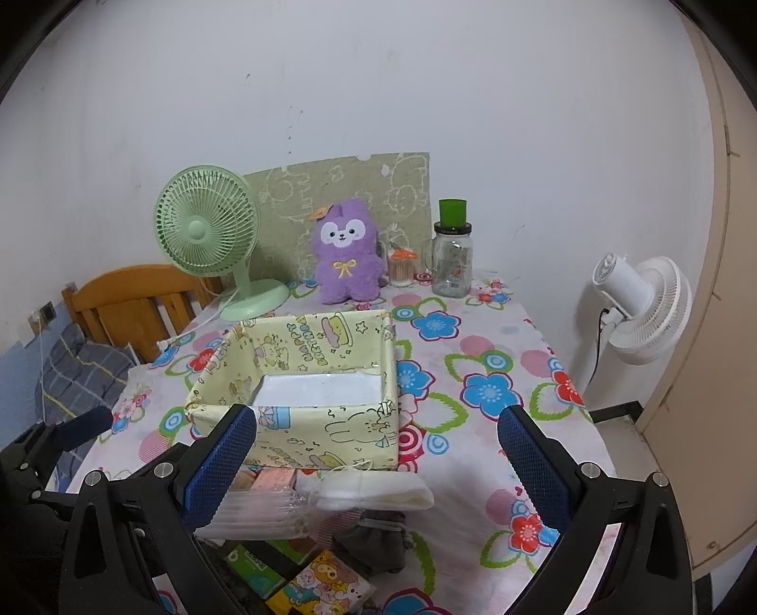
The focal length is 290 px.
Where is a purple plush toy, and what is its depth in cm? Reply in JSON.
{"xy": [350, 267], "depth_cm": 55.3}
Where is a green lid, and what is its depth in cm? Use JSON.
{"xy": [450, 208], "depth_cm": 48.6}
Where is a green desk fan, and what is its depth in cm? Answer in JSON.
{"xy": [206, 210], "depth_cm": 40.7}
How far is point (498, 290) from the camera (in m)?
0.58
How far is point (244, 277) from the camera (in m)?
0.58
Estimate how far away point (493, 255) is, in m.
0.65
